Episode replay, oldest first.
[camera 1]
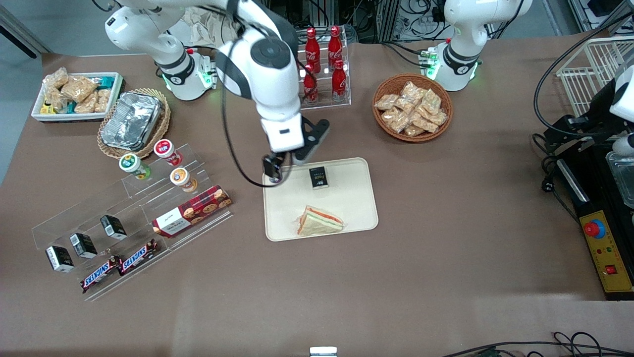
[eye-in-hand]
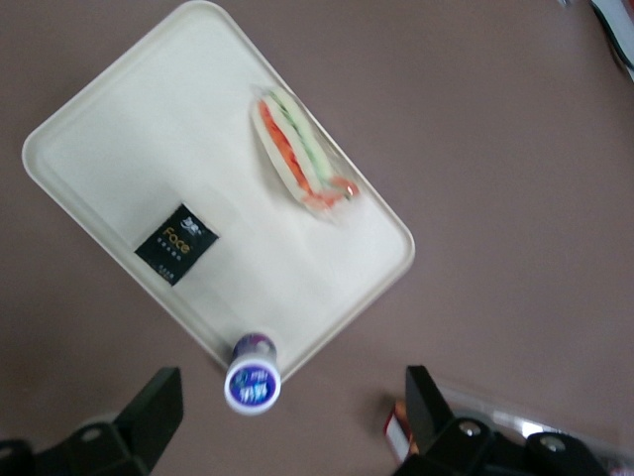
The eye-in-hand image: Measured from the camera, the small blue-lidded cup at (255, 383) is 14.6 inches away.
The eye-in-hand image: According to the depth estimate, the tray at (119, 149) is 16.1 inches from the camera.
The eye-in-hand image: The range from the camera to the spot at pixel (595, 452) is 21.1 inches.
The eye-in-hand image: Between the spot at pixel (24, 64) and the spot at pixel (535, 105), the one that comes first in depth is the spot at pixel (24, 64).
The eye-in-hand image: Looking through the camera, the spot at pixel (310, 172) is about 16.6 inches away.
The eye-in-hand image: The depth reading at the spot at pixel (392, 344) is 18.8 inches.
